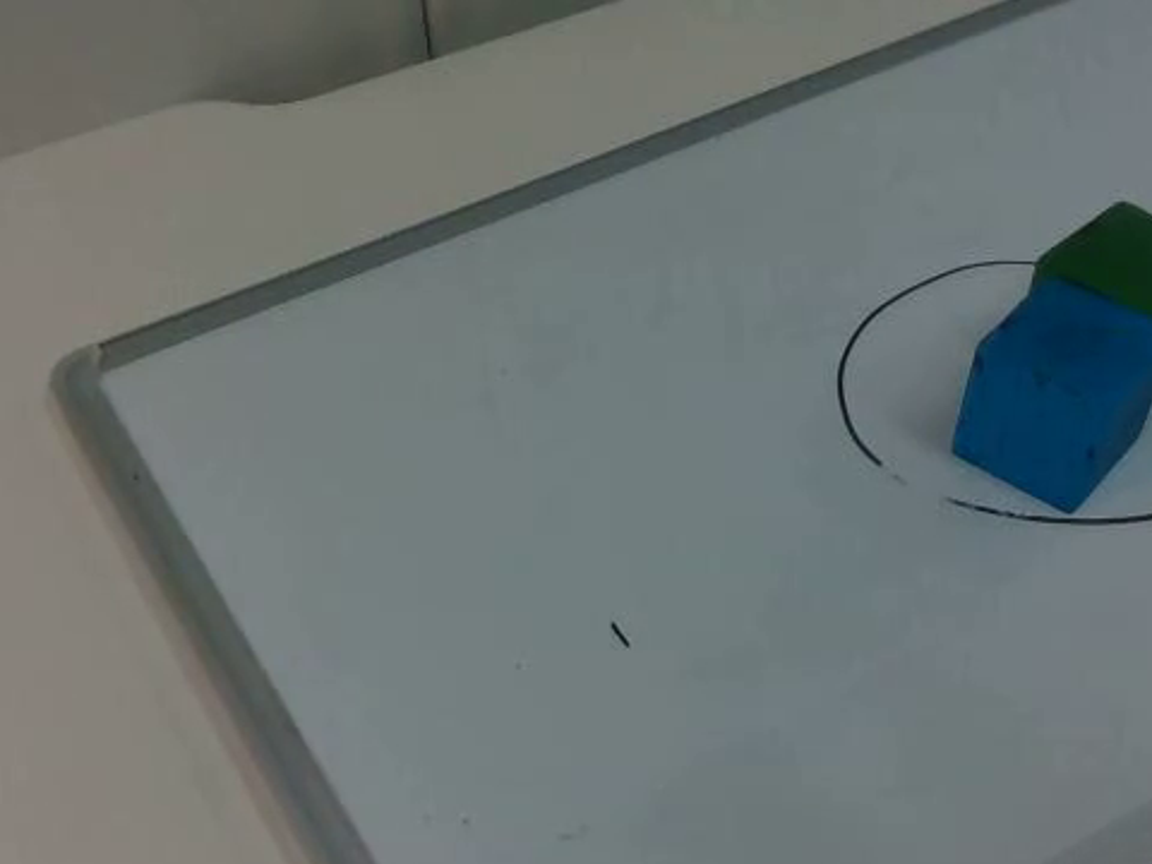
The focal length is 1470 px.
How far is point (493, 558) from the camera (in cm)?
50.7
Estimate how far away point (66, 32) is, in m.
0.672
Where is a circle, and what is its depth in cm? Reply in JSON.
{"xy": [903, 363], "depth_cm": 56.1}
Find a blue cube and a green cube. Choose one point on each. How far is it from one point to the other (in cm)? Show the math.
Blue cube: pixel (1064, 382), depth ≈ 47.9 cm
Green cube: pixel (1129, 255), depth ≈ 51.4 cm
Difference across the image ≈ 5.9 cm
Depth difference = 51.4 - 47.9 = 3.5 cm
Straight-line distance = sqrt(difference across the image^2 + depth difference^2) = sqrt(5.9^2 + 3.5^2) = 6.9 cm
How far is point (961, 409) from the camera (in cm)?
50.9
